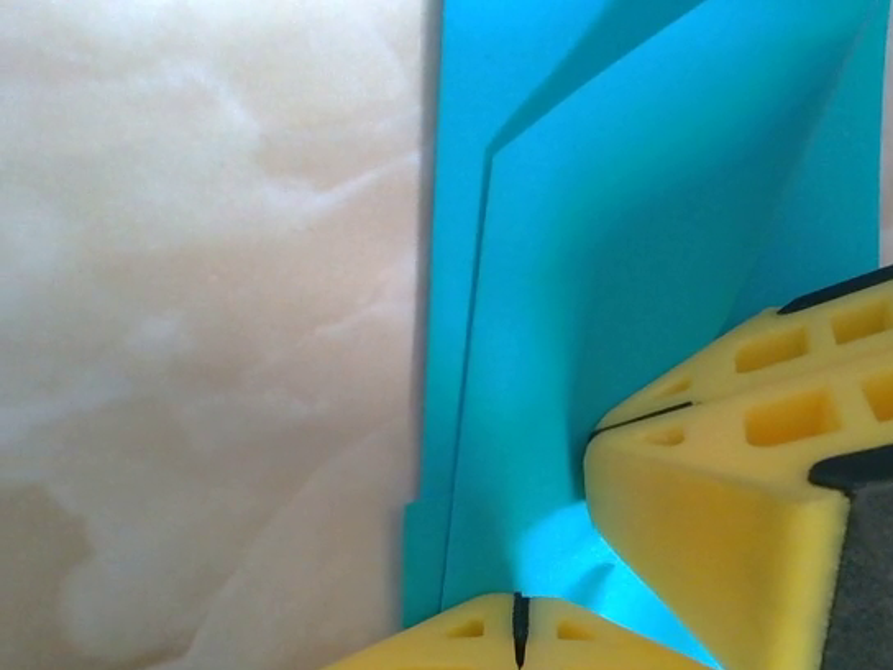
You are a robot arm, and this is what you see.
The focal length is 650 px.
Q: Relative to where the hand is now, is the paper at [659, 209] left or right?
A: right
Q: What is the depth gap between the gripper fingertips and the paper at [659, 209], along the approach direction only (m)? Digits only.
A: 0.028
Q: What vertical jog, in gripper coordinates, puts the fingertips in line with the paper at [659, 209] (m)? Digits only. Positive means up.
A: 0.055
